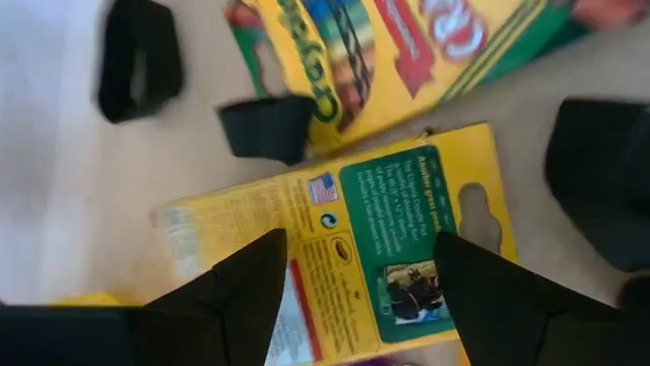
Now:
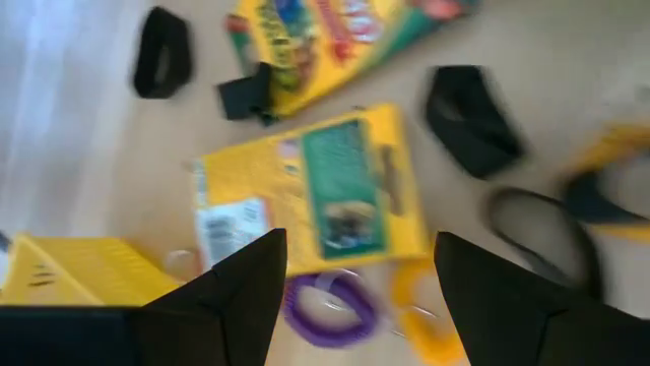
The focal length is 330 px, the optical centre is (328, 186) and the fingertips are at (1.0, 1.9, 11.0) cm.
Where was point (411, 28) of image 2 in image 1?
[537, 36]
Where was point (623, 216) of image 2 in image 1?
out of view
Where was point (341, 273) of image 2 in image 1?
[406, 361]
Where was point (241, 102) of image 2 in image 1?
[258, 139]
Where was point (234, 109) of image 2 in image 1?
[243, 146]
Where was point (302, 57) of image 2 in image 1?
[345, 73]
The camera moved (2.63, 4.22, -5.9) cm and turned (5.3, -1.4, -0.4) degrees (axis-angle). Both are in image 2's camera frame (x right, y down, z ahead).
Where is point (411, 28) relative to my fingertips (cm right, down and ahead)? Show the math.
Same point in image 1: (537, 36)
Lens distortion: small
With the camera's turn undone = (537, 36) rotated by (-5.3, 1.4, 0.4) degrees = (541, 71)
Shift in x = 541 - 411 = 130 px
Pixels from centre = 541 - 328 = 213 px
Depth = (focal length * move right - pixels from centre * move ahead) / shift = (330 * 2.63 - 213 * (-5.9)) / 130 = (867.9 - (-1256.7)) / 130 = 2124.6 / 130 = 16.3 cm
Right of the camera = (x - centre x) * depth / focal length = (411 - 328) * 16.3 / 330 = 4.1 cm
Down from the camera = (y - centre y) * depth / focal length = (28 - 186) * 16.3 / 330 = -7.8 cm
Offset = (right, down, depth) - fingertips = (4.1, -7.8, 16.3) - (1.0, 1.9, 11.0) = (3.1, -9.7, 5.3) cm
Would closing now pinch that exact spot? no
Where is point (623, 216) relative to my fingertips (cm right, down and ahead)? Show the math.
Same point in image 1: out of view, so can't triangulate
Depth ~ 13.4 cm
Right of the camera ~ 12.2 cm
Down from the camera ~ 1.2 cm
Offset = (right, down, depth) - fingertips = (12.2, 1.2, 13.4) - (1.0, 1.9, 11.0) = (11.2, -0.7, 2.4) cm
Would closing now pinch that exact spot? no
